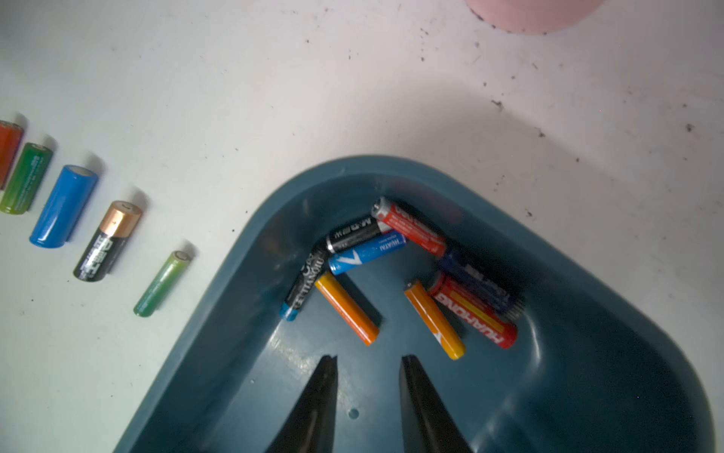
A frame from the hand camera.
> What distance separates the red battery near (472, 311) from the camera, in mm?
128 millimeters
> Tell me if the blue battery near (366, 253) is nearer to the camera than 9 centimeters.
Nope
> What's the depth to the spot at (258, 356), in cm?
15 centimeters
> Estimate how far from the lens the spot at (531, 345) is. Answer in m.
0.13 meters
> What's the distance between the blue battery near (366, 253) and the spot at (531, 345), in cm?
10 centimeters
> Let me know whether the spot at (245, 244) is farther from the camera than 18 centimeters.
Nope
